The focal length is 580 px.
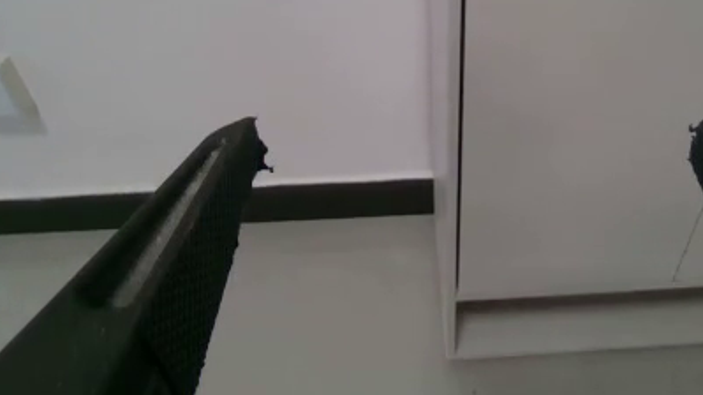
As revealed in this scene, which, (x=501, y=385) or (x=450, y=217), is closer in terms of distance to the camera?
(x=450, y=217)

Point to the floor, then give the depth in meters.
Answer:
[347, 346], 0.823 meters

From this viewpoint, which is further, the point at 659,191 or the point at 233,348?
the point at 233,348

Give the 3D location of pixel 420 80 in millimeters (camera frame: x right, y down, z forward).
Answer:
(97, -167, 804)

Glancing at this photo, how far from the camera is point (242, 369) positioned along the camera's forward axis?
0.822 metres

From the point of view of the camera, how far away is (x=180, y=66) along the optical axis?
0.814m

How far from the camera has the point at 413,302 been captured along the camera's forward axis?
2.802 feet

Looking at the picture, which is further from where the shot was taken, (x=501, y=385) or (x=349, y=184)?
(x=349, y=184)

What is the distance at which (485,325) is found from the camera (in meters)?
0.794

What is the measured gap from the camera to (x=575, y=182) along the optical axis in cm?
54.9

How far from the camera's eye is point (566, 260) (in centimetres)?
63.1

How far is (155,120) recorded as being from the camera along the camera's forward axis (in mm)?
876

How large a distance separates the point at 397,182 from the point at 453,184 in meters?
0.374

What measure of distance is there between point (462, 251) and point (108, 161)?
591 mm

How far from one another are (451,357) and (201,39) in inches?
21.45

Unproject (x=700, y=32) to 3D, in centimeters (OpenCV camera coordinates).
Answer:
(28.9, -13.7, 43.2)

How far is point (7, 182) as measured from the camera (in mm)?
965

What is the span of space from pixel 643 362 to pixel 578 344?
0.095 metres
